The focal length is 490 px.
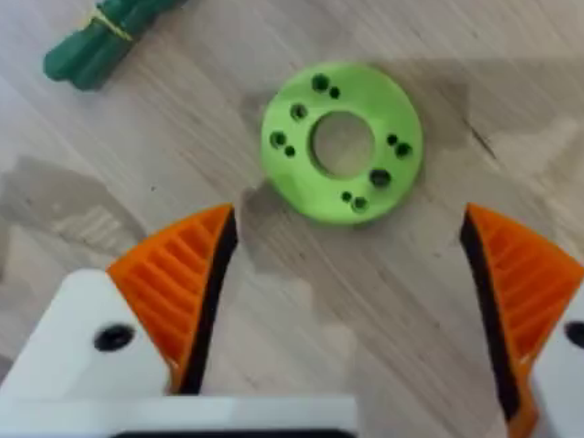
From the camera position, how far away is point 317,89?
267 mm

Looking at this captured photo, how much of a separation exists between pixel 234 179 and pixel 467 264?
0.150 m

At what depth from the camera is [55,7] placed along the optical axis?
11.58 inches

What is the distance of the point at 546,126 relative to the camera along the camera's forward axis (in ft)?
0.875

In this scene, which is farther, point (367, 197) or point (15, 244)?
point (15, 244)

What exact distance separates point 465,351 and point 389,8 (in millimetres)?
210

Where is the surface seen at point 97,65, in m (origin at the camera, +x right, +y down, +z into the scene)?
(-0.106, -0.084, 0.280)

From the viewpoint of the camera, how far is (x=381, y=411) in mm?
321

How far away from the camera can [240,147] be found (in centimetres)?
29.6

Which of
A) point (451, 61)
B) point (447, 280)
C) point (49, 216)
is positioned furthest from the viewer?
point (49, 216)

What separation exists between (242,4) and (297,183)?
0.346ft

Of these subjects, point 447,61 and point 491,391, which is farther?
point 491,391

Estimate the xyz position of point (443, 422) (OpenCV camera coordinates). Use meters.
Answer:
(0.098, 0.133, 0.316)

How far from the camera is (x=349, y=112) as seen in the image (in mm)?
277

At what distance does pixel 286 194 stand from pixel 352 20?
0.104 m

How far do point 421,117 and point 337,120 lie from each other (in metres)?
0.048

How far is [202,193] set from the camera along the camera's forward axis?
0.305 metres

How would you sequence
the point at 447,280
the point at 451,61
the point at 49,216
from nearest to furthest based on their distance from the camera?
the point at 451,61 < the point at 447,280 < the point at 49,216

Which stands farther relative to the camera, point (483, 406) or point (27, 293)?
point (27, 293)

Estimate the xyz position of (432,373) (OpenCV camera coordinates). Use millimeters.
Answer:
(90, 99, 309)

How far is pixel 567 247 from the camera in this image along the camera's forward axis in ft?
0.920

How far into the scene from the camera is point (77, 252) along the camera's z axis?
32.6cm

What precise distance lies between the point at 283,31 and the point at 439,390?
9.44 inches
